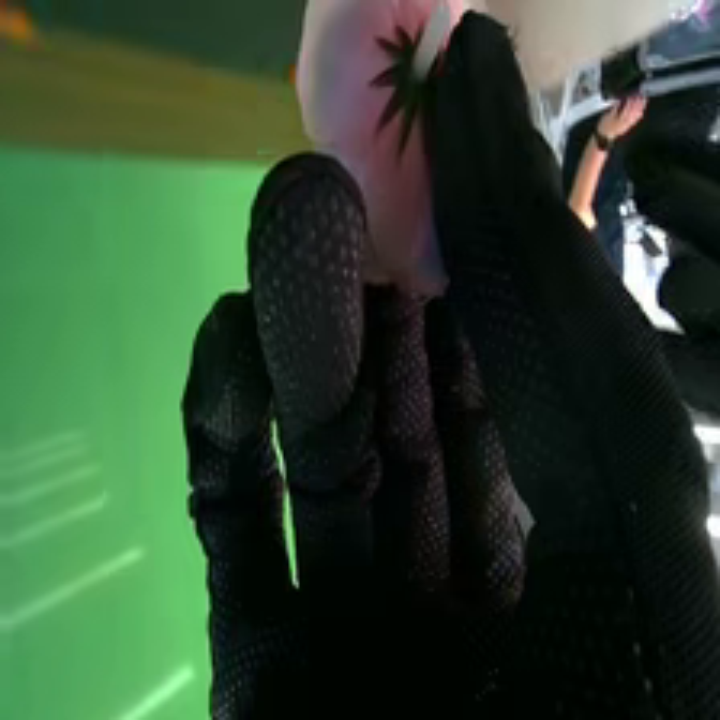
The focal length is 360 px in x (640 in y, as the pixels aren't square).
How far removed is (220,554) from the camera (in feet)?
0.312

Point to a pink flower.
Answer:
[348, 88]

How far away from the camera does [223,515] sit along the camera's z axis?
95mm
